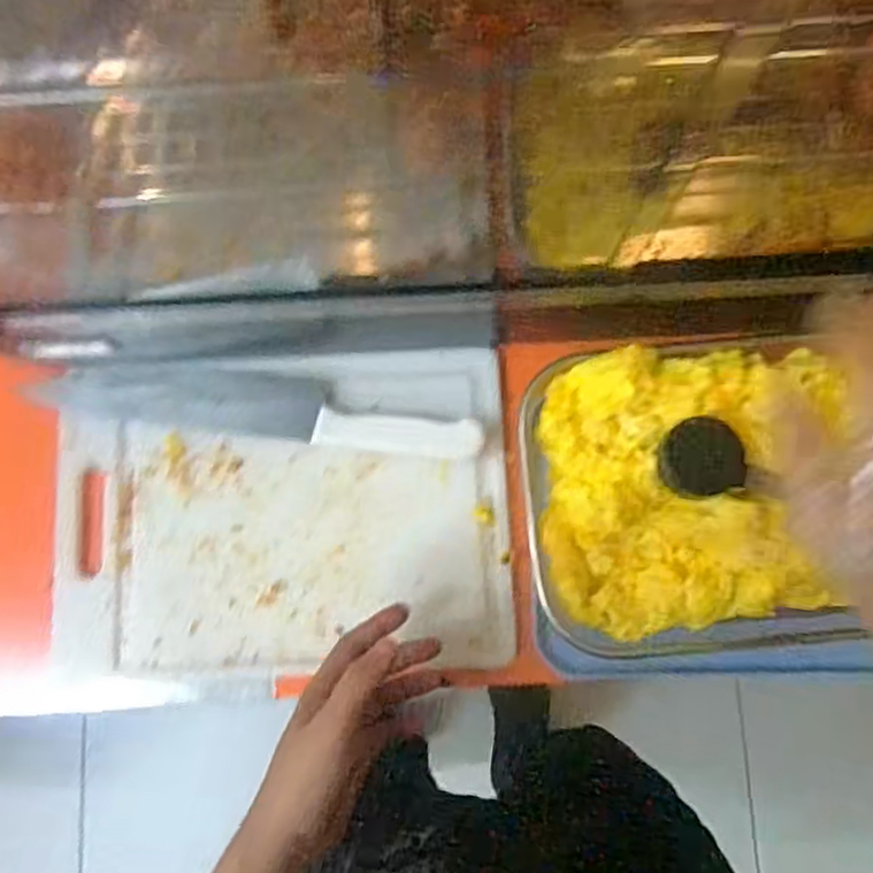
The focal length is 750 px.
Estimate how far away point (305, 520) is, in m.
0.579
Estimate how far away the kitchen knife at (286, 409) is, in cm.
58.7
